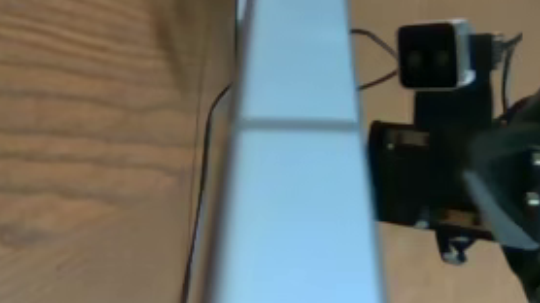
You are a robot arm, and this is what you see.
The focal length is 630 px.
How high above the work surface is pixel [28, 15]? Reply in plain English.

Its height is 0.000 m.

